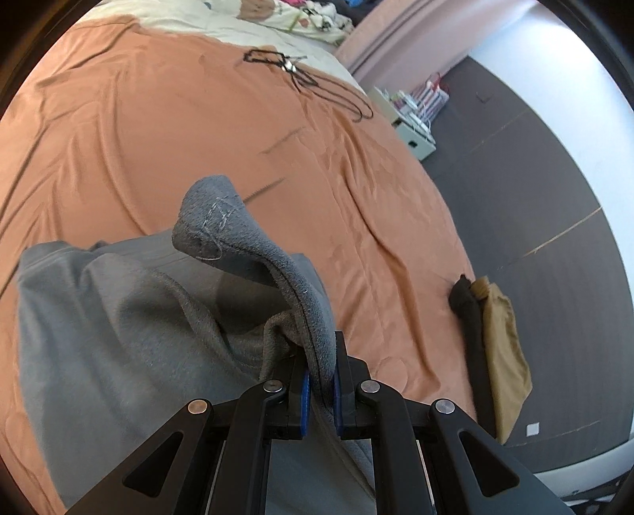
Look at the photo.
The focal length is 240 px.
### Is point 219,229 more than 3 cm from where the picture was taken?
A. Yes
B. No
A. Yes

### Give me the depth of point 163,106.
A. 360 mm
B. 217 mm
B. 217 mm

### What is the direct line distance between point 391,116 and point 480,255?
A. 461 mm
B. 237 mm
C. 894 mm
C. 894 mm

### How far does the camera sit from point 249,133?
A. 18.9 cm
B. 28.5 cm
B. 28.5 cm

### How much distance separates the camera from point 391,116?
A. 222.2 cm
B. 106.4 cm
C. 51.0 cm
B. 106.4 cm

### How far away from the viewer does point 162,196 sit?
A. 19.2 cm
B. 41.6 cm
A. 19.2 cm

